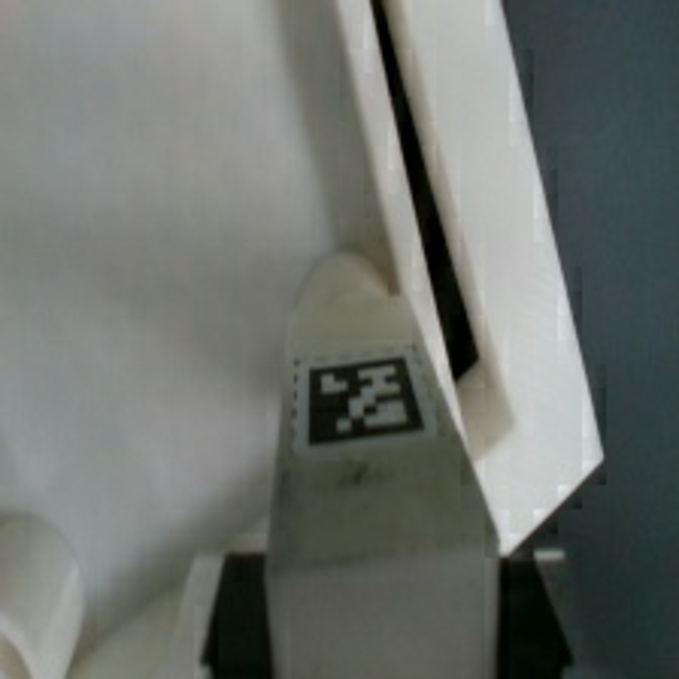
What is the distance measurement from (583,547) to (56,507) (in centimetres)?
17.9

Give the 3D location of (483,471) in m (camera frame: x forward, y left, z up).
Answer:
(0.132, -0.038, -0.021)

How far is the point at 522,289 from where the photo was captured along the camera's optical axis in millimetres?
124

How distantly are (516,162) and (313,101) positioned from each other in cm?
5.5

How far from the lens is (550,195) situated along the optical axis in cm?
15.0

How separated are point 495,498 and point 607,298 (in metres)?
0.060

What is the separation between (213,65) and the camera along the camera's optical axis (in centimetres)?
13.1

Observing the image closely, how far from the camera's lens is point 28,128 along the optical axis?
13.0 centimetres

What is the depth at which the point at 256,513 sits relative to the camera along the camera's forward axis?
0.151 meters

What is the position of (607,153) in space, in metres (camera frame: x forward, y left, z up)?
(0.150, -0.082, 0.032)

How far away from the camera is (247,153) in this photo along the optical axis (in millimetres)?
135

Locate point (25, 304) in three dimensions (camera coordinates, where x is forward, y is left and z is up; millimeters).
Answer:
(139, 92, 5)

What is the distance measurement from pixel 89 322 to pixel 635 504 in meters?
0.186

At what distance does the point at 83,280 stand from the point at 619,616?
19.7 cm

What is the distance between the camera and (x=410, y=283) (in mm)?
120

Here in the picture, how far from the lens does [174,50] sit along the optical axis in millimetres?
130

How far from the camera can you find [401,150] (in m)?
0.133

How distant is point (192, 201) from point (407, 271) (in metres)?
0.063

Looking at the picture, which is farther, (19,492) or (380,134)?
(19,492)

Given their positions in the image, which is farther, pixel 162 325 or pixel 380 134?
pixel 162 325
